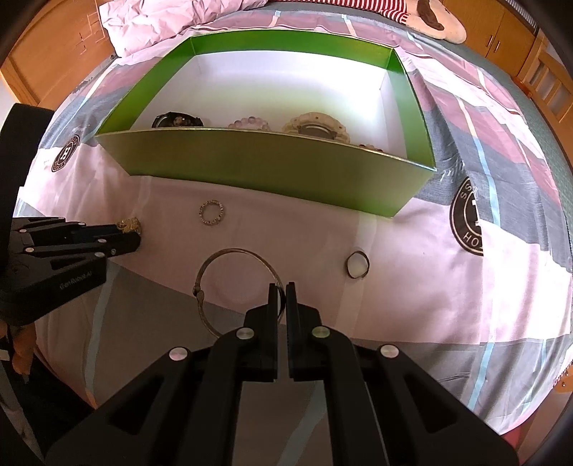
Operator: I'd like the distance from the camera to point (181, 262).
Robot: ~0.165 metres
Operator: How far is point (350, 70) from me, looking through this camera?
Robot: ~0.221 metres
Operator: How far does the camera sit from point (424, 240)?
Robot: ~0.165 metres
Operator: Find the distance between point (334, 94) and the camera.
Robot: ~0.230 metres
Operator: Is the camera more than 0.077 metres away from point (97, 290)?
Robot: yes
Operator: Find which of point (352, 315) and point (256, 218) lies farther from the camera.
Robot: point (256, 218)
